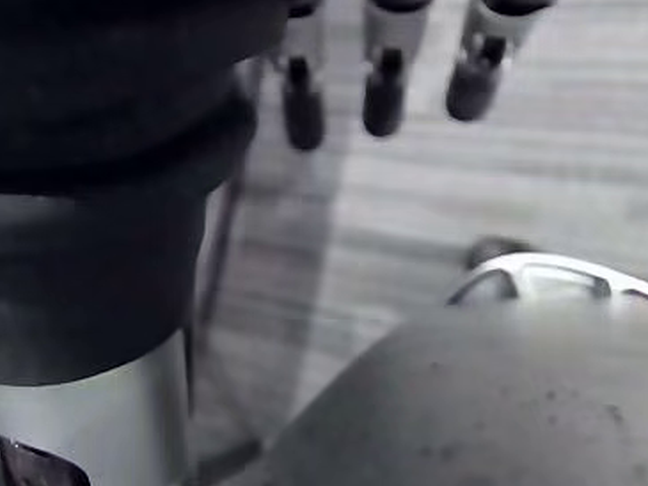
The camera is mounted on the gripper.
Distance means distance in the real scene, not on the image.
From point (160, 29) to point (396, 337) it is 11.1 centimeters.
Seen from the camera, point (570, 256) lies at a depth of 55.0 centimeters.
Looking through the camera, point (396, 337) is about 14.6 centimeters away.
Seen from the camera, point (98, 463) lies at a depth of 8.5 centimeters.
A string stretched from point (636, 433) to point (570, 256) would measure 50.1 centimeters.
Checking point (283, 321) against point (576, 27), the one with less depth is point (576, 27).
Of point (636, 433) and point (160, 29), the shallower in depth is point (160, 29).
